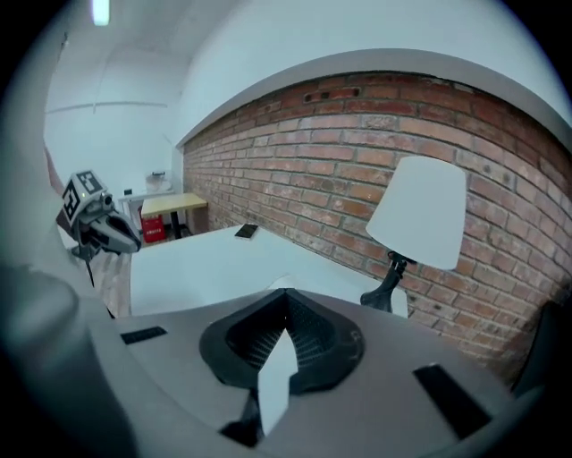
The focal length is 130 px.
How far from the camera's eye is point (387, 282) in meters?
0.267

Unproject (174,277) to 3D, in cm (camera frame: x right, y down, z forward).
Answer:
(-32.1, 14.3, 30.6)

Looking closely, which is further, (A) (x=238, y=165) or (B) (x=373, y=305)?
(A) (x=238, y=165)

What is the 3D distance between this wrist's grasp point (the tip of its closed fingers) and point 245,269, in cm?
33.0

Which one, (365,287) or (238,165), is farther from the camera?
(238,165)

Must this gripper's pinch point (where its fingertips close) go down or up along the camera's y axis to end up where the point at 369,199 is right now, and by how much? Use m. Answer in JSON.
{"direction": "up", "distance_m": 0.143}

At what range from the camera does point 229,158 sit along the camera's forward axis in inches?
33.16

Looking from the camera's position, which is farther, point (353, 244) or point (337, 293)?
point (353, 244)

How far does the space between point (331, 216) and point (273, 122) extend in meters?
0.526

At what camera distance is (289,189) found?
1.889ft

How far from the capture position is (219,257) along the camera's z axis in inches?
17.23

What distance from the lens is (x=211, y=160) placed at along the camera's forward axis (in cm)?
104.0

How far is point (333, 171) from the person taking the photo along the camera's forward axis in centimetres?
43.9

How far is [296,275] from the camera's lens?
16.01 inches

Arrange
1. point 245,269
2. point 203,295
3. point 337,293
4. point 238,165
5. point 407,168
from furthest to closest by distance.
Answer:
point 238,165 > point 245,269 > point 337,293 > point 203,295 > point 407,168

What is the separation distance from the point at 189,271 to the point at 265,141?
0.647m

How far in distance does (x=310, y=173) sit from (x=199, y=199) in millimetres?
1277

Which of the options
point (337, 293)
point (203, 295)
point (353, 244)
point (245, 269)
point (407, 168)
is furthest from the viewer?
point (353, 244)

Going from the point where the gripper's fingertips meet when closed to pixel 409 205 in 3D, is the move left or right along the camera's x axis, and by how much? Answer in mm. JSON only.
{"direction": "right", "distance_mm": 223}

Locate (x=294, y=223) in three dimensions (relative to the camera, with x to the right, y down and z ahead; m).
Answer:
(0.030, -0.019, 0.593)

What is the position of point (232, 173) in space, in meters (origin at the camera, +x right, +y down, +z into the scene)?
(-0.370, -0.361, 0.841)

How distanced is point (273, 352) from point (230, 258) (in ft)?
1.079

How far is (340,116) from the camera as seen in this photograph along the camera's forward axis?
1.225 feet

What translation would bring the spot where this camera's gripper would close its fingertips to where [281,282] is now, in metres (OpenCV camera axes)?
(-0.008, 0.069, 0.181)

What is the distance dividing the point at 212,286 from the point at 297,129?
2.093ft

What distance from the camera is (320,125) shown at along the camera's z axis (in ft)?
1.400

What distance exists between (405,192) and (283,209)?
479 millimetres
